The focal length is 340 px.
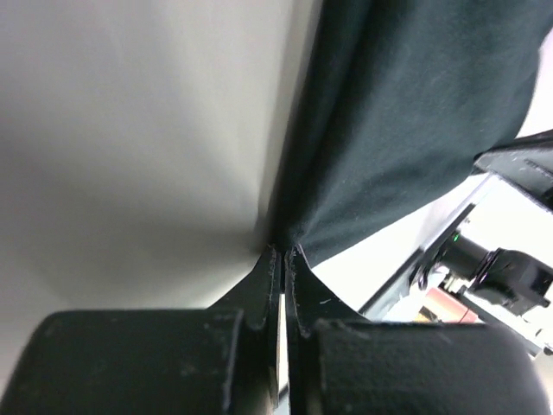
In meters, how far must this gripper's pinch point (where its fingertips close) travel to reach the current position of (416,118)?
0.09

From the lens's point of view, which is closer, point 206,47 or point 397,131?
point 206,47

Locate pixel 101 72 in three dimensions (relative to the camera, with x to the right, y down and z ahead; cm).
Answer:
(-3.3, -2.5, 6.1)

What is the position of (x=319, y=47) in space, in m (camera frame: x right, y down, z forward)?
(0.012, -0.049, 0.103)

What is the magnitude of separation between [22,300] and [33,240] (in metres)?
0.02

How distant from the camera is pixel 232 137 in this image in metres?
0.09

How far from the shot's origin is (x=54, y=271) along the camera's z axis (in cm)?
7.7

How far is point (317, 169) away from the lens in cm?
13.1

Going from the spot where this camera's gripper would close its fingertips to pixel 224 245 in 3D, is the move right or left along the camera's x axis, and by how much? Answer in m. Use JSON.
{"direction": "left", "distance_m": 0.021}

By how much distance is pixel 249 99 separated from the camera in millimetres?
91

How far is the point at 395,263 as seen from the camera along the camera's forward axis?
403mm

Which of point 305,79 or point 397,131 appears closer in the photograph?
point 305,79

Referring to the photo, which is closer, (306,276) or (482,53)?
(306,276)

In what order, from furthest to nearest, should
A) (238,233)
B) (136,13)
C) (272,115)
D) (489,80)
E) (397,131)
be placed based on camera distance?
(489,80), (397,131), (238,233), (272,115), (136,13)

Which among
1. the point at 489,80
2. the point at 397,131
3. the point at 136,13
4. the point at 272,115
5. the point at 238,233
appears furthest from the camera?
the point at 489,80

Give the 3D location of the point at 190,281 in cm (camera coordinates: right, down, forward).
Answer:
(-3.1, 2.6, 11.7)

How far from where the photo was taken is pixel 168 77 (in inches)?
2.80

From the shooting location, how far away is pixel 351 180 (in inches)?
6.08

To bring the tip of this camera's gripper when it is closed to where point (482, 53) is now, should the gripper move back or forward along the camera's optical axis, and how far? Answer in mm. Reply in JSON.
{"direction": "forward", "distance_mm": 29}

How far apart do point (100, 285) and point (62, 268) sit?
0.01 metres

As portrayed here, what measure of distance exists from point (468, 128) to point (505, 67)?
0.04 metres

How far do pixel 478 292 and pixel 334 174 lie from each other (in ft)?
1.57

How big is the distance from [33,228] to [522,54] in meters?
0.28

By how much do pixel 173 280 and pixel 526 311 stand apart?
0.54m

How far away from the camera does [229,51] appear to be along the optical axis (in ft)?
0.26

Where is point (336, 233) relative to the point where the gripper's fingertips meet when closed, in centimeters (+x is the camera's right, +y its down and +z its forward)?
(2.8, -0.6, 2.8)

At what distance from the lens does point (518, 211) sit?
77.0 cm
